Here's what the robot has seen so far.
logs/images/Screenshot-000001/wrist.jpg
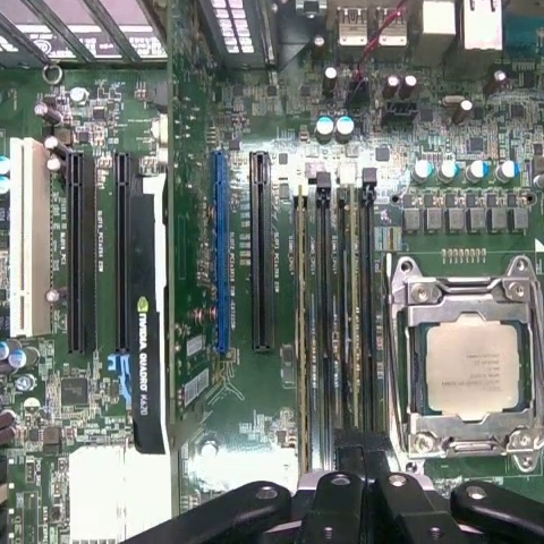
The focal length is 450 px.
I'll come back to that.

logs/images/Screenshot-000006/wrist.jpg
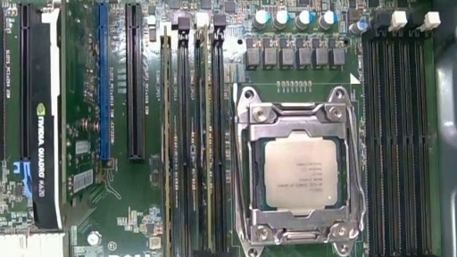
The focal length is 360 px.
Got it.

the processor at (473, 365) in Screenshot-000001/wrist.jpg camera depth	0.205 metres.
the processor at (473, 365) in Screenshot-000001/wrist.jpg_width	0.044 metres.
